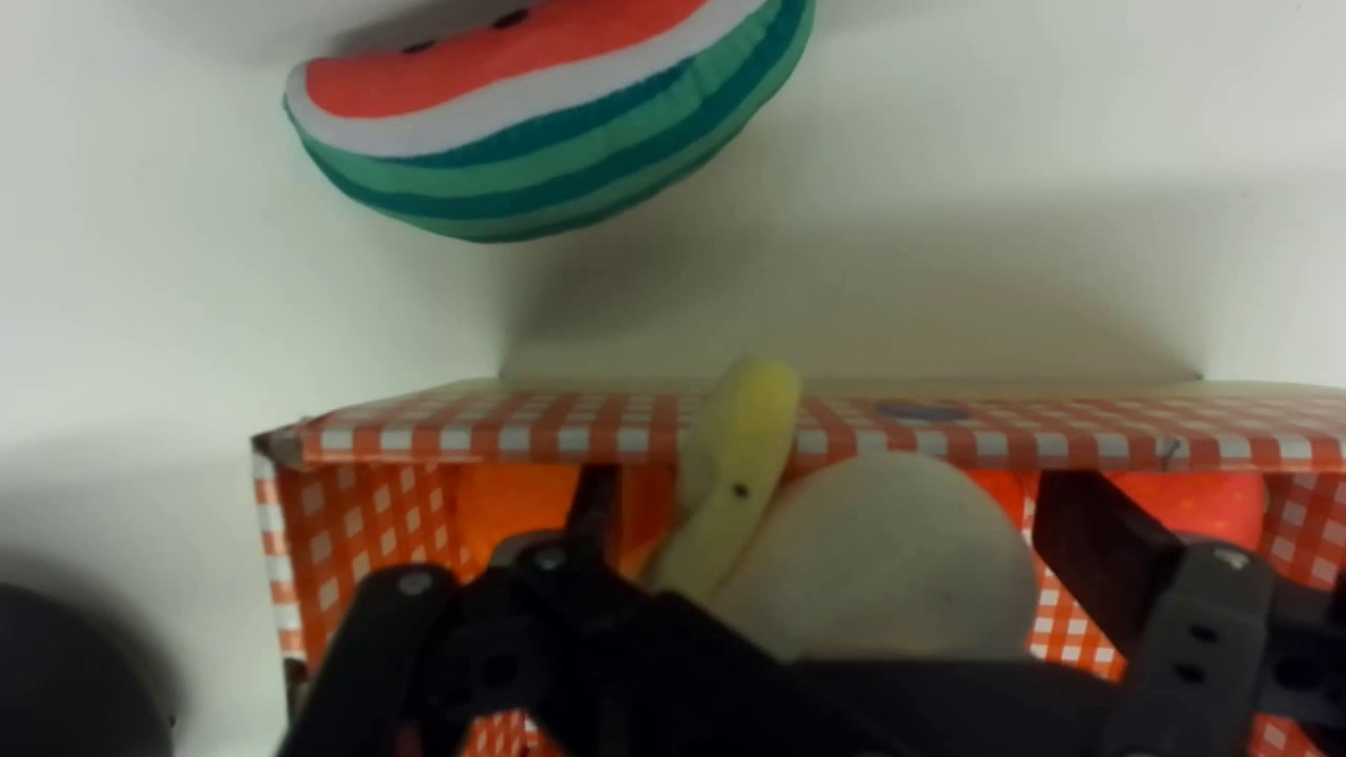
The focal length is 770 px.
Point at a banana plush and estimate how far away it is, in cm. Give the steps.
Position in the image: (740, 434)
Edges: (680, 461), (771, 499)
Apparent span = √((771 − 680)² + (499 − 461)²) = 99 px
True span ≈ 1.7 cm
Distance = focal length × true span ÷ apparent span = 770 × 1.7 ÷ 99 = 13.2 cm
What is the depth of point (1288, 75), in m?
0.210
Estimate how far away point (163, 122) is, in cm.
21.7
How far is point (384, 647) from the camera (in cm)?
9.5
